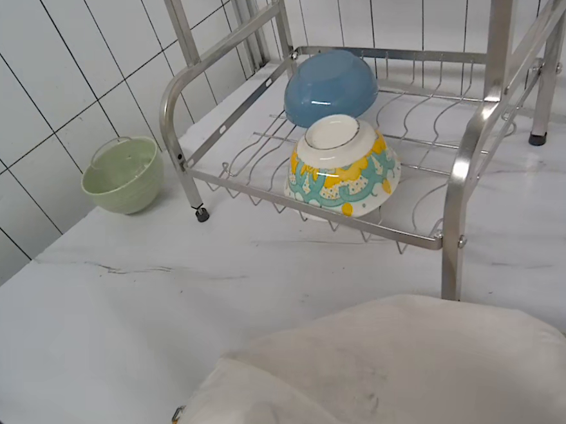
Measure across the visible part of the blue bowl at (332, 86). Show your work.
Physical size ≈ 10.5 cm
Edges: (284, 96), (374, 76)
Size in pixels = sqrt((374 - 284)^2 + (96 - 76)^2) = 92 px
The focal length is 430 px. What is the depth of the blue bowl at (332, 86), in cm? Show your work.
Depth = focal length * physical size / size in pixels = 430 * 10.5 / 92 = 49.1 cm
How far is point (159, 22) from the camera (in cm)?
68.9
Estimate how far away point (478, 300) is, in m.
0.38
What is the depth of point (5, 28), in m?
0.55
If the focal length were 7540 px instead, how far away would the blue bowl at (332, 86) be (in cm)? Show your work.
Depth = focal length * physical size / size in pixels = 7540 * 10.5 / 92 = 860.5 cm
